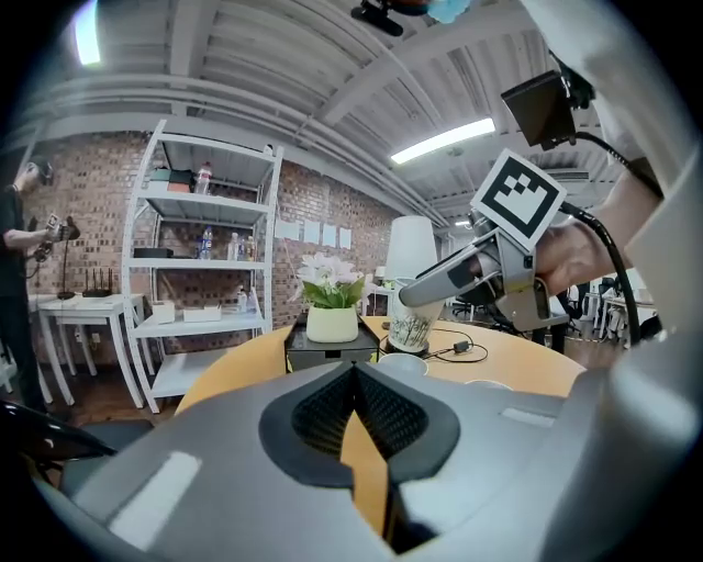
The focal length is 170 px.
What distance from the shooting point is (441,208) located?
353.2 cm

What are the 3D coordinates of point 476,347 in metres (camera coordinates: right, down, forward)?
(0.402, 0.211, 0.438)

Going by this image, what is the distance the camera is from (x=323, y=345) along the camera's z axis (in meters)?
0.344

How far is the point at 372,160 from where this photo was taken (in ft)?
6.480

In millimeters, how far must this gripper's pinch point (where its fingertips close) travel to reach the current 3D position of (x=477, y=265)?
124

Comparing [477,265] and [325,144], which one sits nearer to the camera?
[477,265]

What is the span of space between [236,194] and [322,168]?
1.222 metres

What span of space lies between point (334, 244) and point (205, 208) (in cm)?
156.7

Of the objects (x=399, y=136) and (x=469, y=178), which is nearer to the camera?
(x=399, y=136)

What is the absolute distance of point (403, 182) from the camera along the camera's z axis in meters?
2.486

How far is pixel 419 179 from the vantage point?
293.6cm

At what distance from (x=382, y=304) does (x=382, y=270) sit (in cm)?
71.5

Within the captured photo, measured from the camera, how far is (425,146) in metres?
1.393

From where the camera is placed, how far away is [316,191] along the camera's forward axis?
6.594ft

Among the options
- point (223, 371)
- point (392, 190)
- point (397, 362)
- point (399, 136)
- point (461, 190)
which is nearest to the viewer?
point (397, 362)

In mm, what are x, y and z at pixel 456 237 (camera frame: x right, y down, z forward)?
(3319, -1394, 4610)

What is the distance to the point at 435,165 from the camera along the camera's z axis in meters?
2.092

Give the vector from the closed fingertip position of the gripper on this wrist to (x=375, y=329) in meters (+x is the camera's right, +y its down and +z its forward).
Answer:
(0.091, 0.140, 0.540)

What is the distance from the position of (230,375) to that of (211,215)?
1449 millimetres

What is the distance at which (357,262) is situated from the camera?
8.458 feet

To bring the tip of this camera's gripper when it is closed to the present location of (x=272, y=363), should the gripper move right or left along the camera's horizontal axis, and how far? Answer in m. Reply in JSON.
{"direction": "left", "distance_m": 0.193}

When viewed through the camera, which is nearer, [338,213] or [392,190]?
[338,213]

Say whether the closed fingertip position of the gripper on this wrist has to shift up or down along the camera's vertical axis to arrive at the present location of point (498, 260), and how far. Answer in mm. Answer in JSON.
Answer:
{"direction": "up", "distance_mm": 72}

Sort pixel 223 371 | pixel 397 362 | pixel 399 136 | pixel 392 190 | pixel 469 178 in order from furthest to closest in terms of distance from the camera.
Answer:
1. pixel 392 190
2. pixel 469 178
3. pixel 399 136
4. pixel 223 371
5. pixel 397 362

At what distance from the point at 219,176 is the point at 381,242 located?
8.506 ft

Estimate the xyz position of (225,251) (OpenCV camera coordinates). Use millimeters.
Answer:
(-1208, -291, 1375)

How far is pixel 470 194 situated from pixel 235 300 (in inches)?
172.50
